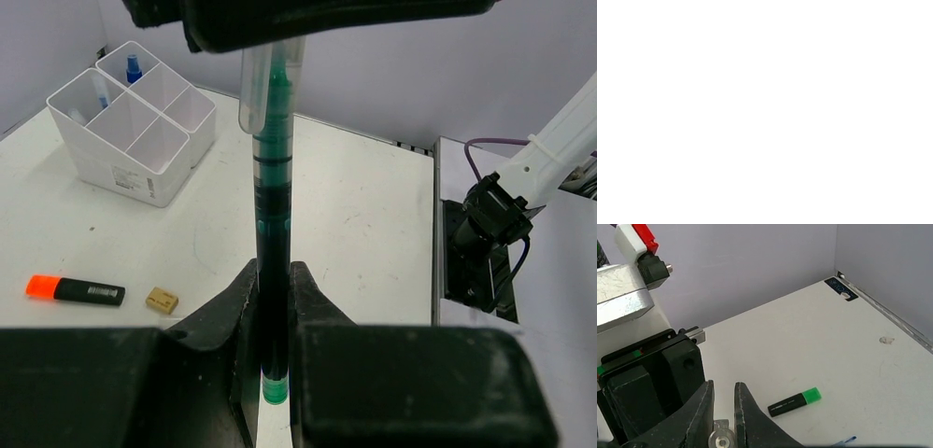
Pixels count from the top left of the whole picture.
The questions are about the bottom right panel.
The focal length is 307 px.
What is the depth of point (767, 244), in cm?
76.8
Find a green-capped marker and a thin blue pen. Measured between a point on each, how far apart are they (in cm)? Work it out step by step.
Green-capped marker: pixel (795, 402), depth ≈ 56.0 cm
Thin blue pen: pixel (850, 439), depth ≈ 51.8 cm
Offset across the image ≈ 10.3 cm
Depth offset = 56.0 - 51.8 = 4.2 cm
Straight-line distance = √(offset across the image² + depth offset²) = √(10.3² + 4.2²) = 11.1 cm
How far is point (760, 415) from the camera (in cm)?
10.1
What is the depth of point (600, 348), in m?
0.171
